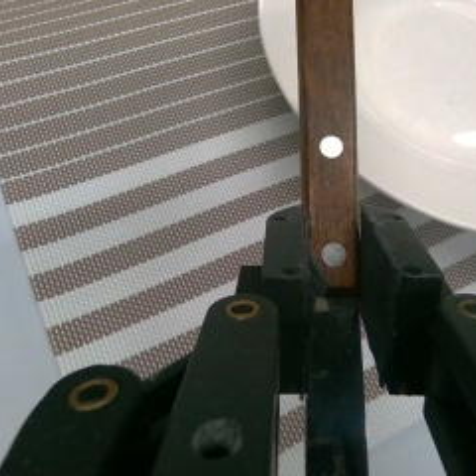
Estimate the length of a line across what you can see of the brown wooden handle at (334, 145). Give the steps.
Physical size ≈ 1.2 cm
Endpoints: (302, 147), (354, 145)
Apparent size = √((354 − 302)² + (147 − 145)²) = 52 px
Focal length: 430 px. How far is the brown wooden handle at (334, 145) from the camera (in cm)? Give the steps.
Distance from the camera = focal length × physical size ÷ apparent size = 430 × 1.2 ÷ 52 = 9.9 cm
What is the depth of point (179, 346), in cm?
16.9
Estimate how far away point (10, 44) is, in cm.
21.3
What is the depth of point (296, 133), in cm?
21.2
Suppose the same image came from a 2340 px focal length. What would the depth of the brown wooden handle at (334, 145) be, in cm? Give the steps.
Distance from the camera = focal length × physical size ÷ apparent size = 2340 × 1.2 ÷ 52 = 54.0 cm
